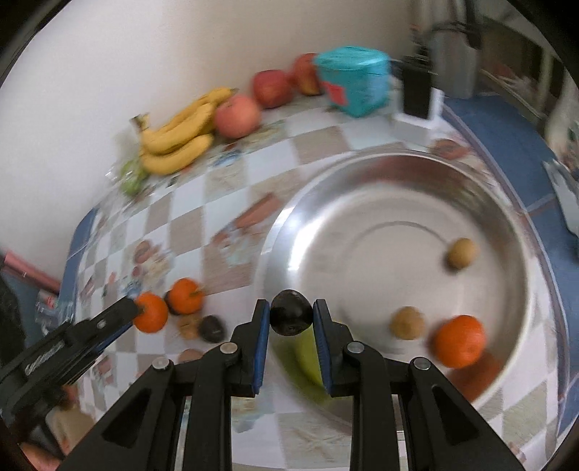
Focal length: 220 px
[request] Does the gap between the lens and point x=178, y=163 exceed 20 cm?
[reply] yes
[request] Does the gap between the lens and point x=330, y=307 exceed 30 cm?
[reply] no
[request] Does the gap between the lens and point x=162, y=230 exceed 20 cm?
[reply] yes
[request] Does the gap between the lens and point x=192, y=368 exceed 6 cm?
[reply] yes
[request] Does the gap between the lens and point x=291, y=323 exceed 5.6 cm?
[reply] yes
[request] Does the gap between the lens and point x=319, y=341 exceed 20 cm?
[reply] no
